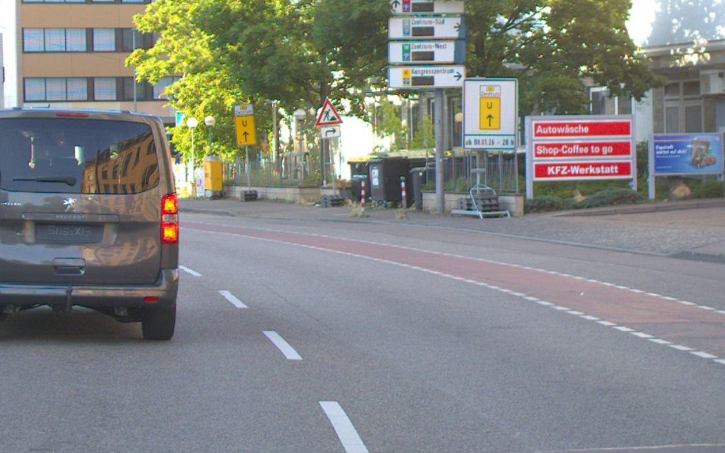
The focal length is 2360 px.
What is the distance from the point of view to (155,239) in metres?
18.3

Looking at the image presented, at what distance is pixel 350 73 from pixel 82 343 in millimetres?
46737

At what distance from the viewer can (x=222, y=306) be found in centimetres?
2243

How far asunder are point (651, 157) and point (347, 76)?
18.9 metres

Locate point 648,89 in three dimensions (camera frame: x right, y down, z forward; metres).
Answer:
(7.57, -3.59, 62.93)

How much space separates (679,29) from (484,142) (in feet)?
20.2

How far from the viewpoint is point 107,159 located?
1819cm

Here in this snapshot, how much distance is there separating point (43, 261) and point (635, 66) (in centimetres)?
3844

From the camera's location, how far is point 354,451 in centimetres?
1186

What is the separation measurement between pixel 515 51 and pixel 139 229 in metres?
39.1

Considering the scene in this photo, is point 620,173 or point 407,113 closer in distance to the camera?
point 620,173

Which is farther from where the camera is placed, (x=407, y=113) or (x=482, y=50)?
(x=407, y=113)

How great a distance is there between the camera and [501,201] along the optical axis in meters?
52.3

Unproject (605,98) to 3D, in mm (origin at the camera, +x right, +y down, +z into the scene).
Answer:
(5645, -2975, 55134)

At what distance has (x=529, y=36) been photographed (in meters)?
56.7

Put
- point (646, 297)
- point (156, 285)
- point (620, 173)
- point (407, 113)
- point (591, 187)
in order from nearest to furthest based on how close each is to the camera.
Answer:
point (156, 285)
point (646, 297)
point (591, 187)
point (620, 173)
point (407, 113)

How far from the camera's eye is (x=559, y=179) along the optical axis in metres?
55.7

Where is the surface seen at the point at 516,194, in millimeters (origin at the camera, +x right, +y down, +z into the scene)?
(3413, -708, 52701)

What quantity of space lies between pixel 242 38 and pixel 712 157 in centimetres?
2017

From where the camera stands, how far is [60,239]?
18.0 metres

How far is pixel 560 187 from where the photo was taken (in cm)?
5246

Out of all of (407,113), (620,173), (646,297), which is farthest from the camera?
(407,113)
